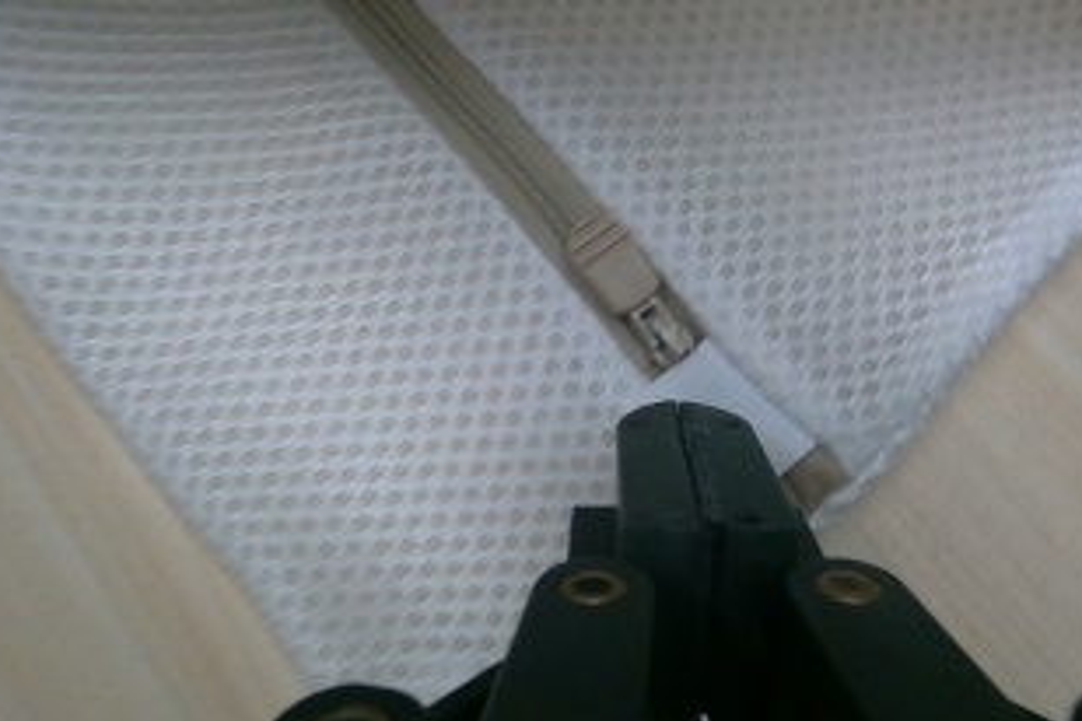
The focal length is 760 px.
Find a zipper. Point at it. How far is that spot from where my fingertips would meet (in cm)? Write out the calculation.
Where the fingertips would meet: pixel (671, 463), depth ≈ 11.2 cm
Zipper: pixel (569, 222), depth ≈ 13.2 cm
Ahead = object depth - fingertip depth = 13.2 - 11.2 = 2.0 cm
Right of the fingertips ≈ -1.6 cm
Down from the fingertips ≈ -4.1 cm
Total distance = √(ahead² + right² + down²) = √(2.0² + (-1.6)² + (-4.1)²) = 4.8 cm
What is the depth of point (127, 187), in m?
0.134
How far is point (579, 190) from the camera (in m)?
0.133
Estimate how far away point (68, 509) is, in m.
0.127
